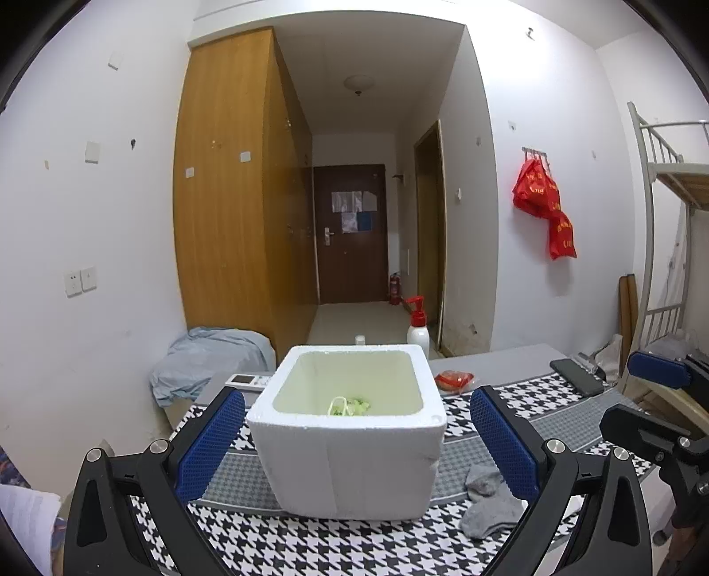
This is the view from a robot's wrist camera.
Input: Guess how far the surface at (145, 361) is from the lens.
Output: 3.4 feet
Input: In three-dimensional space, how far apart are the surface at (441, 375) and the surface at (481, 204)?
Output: 4.4 feet
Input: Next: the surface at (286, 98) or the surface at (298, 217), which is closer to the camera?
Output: the surface at (286, 98)
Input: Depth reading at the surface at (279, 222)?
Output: 5.6 feet
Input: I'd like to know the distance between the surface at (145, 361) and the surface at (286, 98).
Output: 6.8 feet
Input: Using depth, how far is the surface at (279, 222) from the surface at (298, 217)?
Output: 2.5 feet
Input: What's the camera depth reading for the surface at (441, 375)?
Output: 1.8 feet
